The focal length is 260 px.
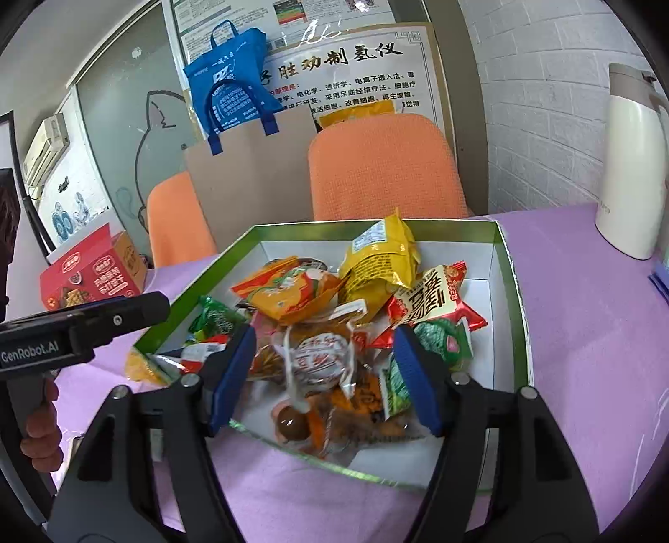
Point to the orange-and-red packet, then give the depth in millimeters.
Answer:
[289, 293], 199 millimeters

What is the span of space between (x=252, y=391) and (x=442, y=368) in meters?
0.170

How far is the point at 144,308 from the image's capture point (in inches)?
4.60

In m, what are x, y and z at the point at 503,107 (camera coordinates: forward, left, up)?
(0.540, -0.560, 0.482)

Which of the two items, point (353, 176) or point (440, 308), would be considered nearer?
point (440, 308)

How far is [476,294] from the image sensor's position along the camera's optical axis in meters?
0.218

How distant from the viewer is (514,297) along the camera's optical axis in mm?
129

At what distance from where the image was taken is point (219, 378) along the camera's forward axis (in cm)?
7.2

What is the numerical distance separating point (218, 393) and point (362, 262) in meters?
0.152

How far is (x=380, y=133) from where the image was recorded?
0.539 metres

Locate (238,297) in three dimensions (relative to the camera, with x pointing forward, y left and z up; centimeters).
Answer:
(29.2, 10.0, -4.1)

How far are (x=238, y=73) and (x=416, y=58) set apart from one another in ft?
1.930

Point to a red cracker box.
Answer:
(90, 274)

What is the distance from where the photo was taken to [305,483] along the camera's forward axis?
4.77 inches

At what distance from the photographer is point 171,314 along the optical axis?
0.213m

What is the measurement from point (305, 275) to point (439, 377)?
0.151 meters

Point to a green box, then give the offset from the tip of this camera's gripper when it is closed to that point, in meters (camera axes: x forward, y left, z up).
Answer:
(512, 293), offset (0.004, -0.123, 0.017)

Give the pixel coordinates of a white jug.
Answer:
(631, 167)

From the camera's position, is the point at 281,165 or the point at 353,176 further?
the point at 281,165

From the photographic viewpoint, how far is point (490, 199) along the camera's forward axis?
85.0cm

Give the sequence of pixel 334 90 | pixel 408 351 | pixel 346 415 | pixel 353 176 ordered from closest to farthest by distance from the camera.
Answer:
pixel 408 351 < pixel 346 415 < pixel 353 176 < pixel 334 90
